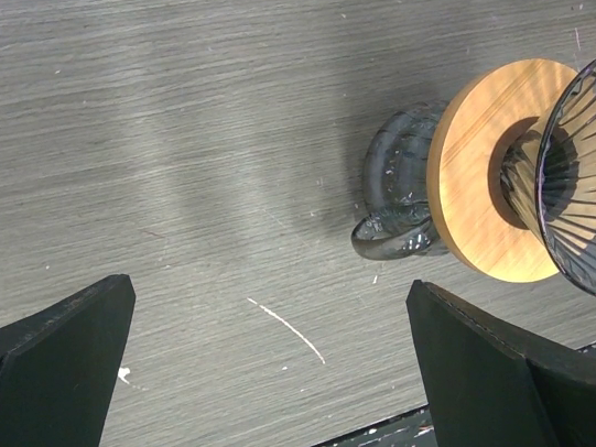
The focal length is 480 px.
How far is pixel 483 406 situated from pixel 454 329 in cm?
2.0

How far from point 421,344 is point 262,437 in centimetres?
24.7

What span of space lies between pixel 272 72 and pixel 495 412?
0.269 metres

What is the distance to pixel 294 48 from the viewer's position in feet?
1.052

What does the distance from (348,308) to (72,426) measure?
0.878ft

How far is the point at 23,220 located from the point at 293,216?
0.560ft

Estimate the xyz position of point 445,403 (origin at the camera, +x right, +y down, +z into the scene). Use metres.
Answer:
(0.036, 0.044, 0.118)

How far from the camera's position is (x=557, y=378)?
7.4cm

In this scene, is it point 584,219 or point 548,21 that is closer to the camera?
point 584,219

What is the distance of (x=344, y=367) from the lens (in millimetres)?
359

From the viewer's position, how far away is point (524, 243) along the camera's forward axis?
0.866 feet

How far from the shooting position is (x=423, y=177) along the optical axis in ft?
0.945

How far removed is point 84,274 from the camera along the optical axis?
0.956ft

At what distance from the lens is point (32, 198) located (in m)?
0.278

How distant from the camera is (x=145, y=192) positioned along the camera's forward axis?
299 millimetres

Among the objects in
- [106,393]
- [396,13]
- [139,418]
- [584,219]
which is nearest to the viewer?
[106,393]

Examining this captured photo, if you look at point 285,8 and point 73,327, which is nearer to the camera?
point 73,327

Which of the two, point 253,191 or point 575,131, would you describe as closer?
point 575,131

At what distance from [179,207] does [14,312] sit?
118 mm

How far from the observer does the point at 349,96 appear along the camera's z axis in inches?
13.27

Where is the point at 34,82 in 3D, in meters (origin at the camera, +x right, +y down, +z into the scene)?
(-0.154, -0.083, 0.272)

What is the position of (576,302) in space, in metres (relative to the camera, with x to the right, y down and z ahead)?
(0.245, 0.070, 0.427)

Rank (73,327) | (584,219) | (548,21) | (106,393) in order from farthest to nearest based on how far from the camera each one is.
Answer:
(548,21) > (584,219) > (106,393) > (73,327)
